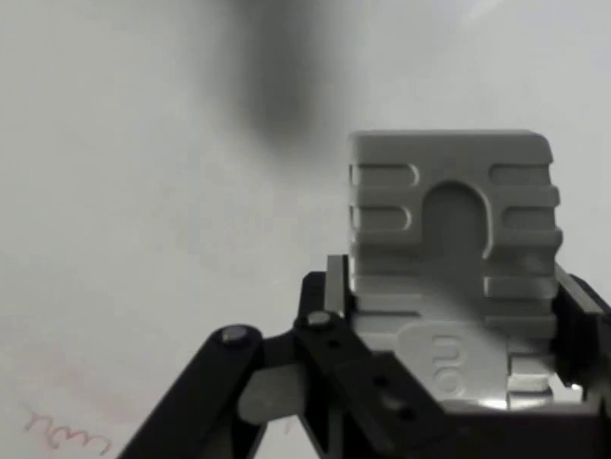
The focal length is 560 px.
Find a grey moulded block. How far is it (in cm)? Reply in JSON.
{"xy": [456, 237], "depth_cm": 14.7}
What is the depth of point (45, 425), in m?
0.363
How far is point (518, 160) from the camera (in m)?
0.149
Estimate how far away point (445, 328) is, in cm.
14.6
